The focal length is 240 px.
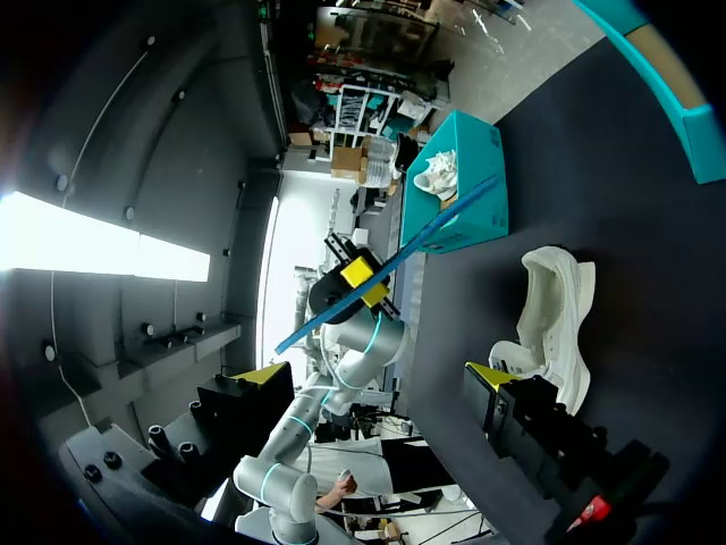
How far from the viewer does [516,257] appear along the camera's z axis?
437 mm

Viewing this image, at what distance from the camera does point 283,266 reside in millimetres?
4592

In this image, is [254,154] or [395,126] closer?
[395,126]

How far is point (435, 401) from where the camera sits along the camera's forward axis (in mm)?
694

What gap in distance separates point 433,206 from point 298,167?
15.814 feet

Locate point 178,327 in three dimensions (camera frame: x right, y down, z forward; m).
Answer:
(-2.968, 0.711, 2.562)

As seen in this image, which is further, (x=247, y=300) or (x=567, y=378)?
(x=247, y=300)

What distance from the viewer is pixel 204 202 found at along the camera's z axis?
299.7 centimetres

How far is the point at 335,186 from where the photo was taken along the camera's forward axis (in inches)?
187.51

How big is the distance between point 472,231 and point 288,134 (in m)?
4.910

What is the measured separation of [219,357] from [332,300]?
5.333m

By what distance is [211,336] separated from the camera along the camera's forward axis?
3.040 meters

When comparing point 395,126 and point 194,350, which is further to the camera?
point 395,126

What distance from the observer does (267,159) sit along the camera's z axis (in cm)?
446.0

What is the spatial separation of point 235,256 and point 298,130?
9.515 ft

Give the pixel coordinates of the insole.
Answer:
[397, 261]

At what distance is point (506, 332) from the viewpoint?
443 mm

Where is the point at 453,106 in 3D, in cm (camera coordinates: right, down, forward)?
(92.2, -214.6, 227.6)
